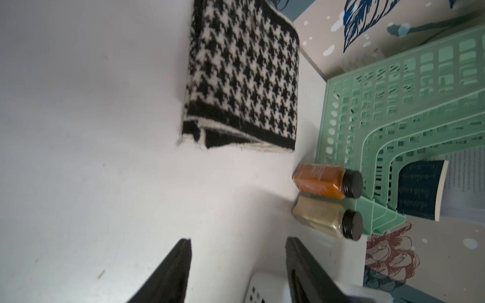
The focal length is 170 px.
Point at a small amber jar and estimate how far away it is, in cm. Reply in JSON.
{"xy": [331, 181], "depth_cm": 27.7}
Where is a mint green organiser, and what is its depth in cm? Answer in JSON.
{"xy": [405, 107], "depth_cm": 28.9}
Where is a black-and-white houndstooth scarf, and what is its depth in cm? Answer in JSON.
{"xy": [241, 93], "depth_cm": 22.0}
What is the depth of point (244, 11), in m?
0.224
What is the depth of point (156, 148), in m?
0.201
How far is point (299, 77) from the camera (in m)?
0.366
